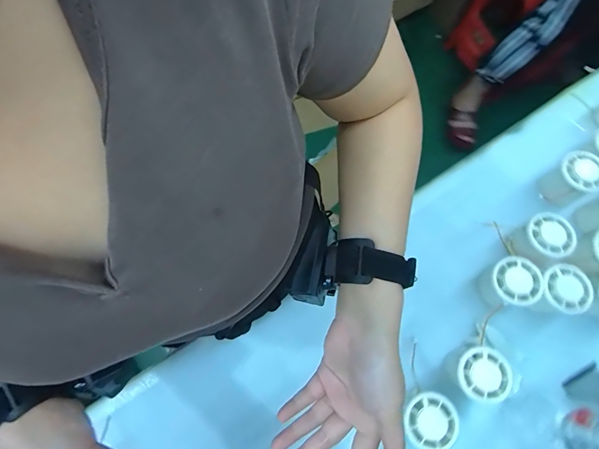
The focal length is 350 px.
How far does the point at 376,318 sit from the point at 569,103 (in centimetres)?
54.7

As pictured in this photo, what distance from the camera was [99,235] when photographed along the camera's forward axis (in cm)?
16.4

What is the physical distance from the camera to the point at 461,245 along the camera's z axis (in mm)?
474

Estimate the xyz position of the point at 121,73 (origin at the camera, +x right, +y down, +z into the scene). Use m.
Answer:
(-0.061, -0.052, 0.119)

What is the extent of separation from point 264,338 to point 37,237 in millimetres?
337

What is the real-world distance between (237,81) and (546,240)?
43.8 cm

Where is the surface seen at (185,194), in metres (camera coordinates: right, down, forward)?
(-0.050, -0.013, 0.152)

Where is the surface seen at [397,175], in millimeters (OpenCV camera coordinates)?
(78, -39, 280)

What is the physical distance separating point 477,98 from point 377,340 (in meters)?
1.339

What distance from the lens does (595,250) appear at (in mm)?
424

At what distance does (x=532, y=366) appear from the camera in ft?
1.390

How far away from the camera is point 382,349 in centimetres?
23.8

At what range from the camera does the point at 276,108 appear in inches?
6.01

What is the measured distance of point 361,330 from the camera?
248 millimetres

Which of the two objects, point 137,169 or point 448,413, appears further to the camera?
point 448,413

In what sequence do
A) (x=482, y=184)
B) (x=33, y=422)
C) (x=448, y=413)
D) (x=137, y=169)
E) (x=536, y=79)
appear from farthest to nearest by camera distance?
(x=536, y=79), (x=482, y=184), (x=448, y=413), (x=33, y=422), (x=137, y=169)

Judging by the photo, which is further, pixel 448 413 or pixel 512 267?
pixel 512 267

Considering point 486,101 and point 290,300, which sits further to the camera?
point 486,101

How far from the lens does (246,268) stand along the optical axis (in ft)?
0.641

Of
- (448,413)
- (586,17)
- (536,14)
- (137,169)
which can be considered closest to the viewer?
(137,169)

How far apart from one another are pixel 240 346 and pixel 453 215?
34.1cm

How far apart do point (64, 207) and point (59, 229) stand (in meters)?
0.013

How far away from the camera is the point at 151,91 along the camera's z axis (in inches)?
4.94
